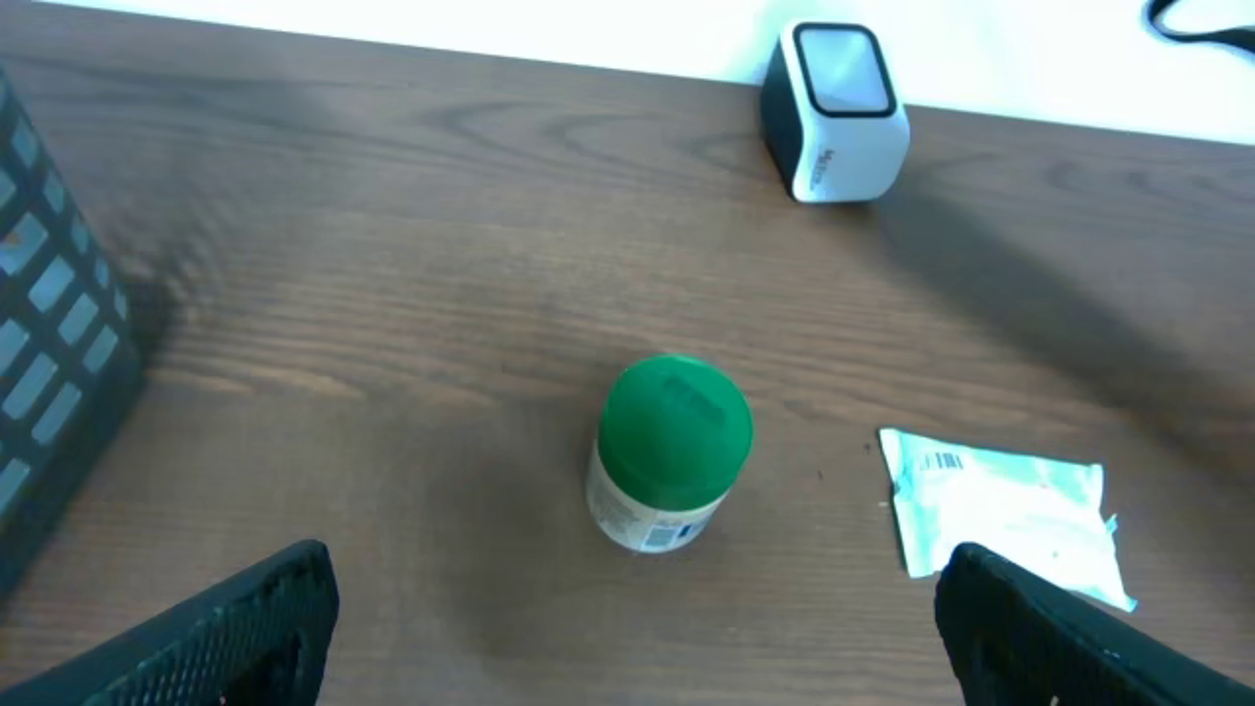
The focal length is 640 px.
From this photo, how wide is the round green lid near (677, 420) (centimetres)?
about 6.2 centimetres
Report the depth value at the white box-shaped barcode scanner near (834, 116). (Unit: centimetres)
about 45.7 centimetres
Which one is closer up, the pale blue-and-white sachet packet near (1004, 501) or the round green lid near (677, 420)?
the round green lid
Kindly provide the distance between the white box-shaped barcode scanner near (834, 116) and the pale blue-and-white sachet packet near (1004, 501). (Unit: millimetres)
about 281 millimetres
